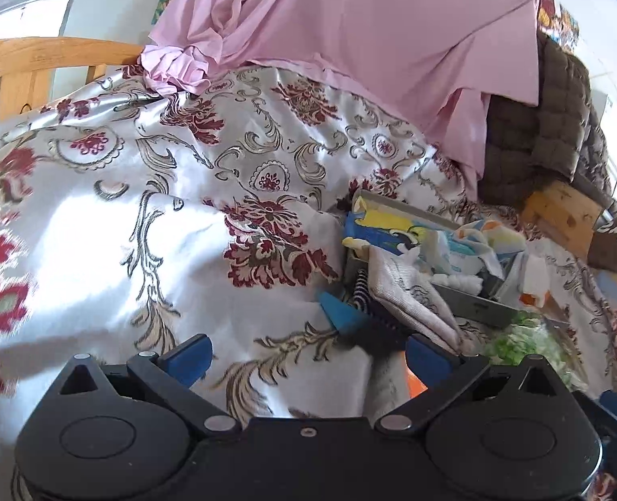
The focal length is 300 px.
- Of the floral satin bedspread at (145,213) and the point at (289,283), which lies nearer to the camera?
- The floral satin bedspread at (145,213) is closest.
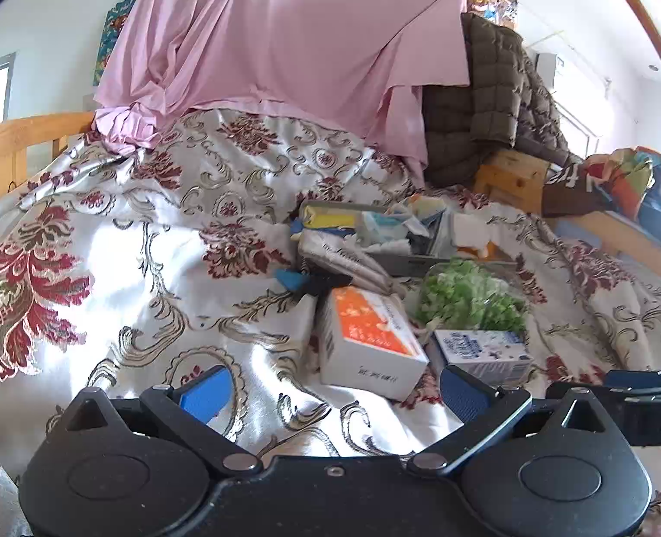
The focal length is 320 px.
- Of the beige drawstring pouch at (345,261) and the grey tray at (401,263), which lies nearer to the camera?
- The beige drawstring pouch is closest.
